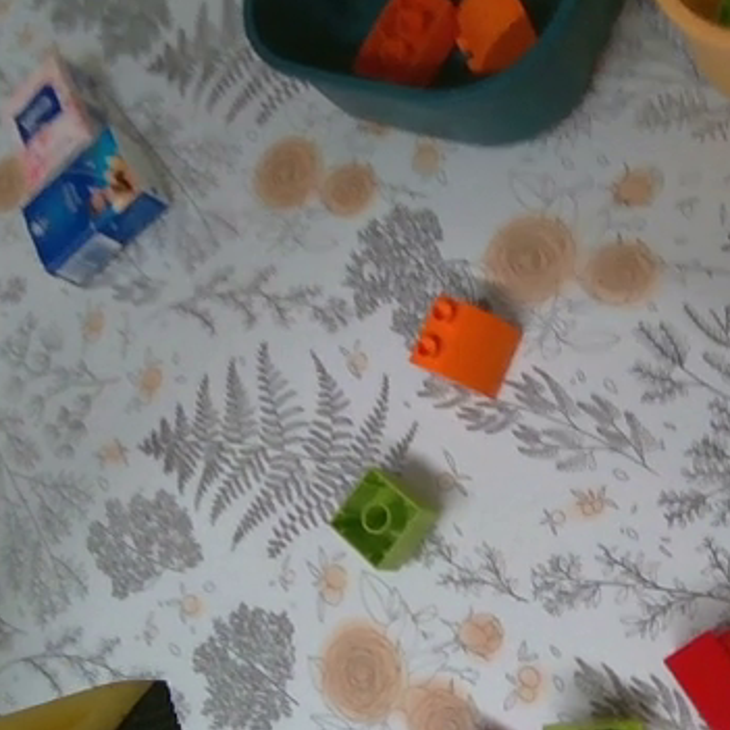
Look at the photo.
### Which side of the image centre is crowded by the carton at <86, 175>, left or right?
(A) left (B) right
(A) left

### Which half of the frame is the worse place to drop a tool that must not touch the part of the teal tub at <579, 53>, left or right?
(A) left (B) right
(B) right

